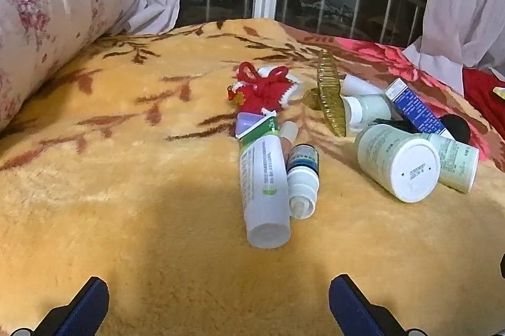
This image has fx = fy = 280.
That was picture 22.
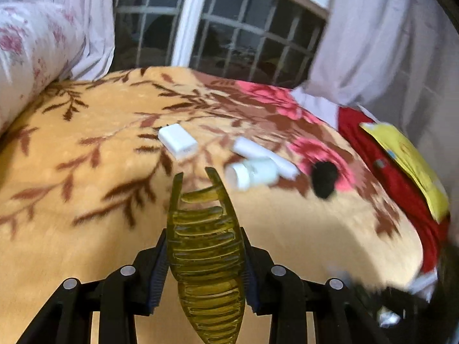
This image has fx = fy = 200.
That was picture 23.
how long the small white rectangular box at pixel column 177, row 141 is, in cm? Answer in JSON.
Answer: {"estimate_cm": 6.1}
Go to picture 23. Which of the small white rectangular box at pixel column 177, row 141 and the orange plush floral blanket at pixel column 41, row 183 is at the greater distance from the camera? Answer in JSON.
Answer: {"estimate": "small white rectangular box"}
